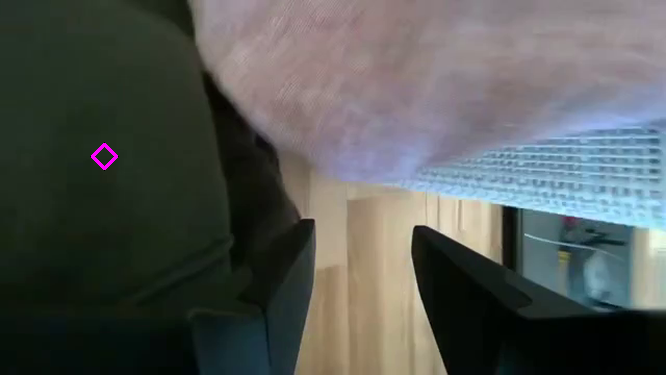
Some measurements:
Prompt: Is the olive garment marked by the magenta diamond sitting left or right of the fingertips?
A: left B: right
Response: A

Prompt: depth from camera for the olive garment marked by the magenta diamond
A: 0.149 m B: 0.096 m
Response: B

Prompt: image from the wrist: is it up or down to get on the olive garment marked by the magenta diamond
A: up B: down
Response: A

